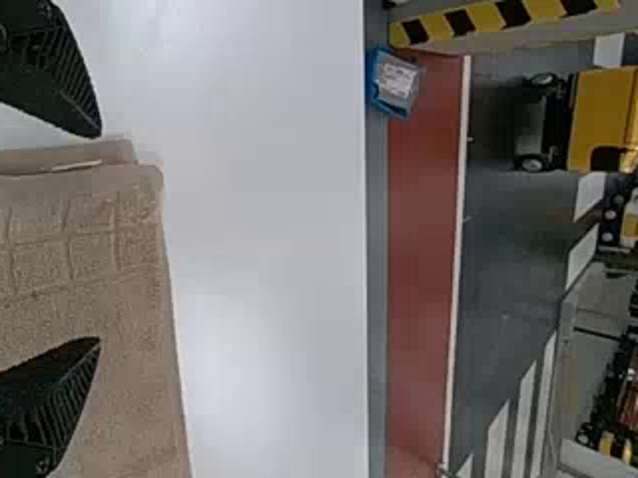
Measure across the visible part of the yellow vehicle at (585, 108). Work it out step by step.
Actual size ≈ 70.9 cm
Edge pixels: (585, 72), (585, 172)
Apparent size = 172 − 72 = 100 px
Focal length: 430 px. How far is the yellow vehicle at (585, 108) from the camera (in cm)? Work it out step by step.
Depth = focal length × actual size / apparent size = 430 × 70.9 / 100 = 304.9 cm
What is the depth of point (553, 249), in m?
4.886
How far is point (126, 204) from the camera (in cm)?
26.6
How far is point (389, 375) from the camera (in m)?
2.380
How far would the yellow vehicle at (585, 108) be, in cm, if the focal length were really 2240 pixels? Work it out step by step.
Depth = focal length × actual size / apparent size = 2240 × 70.9 / 100 = 1588.2 cm
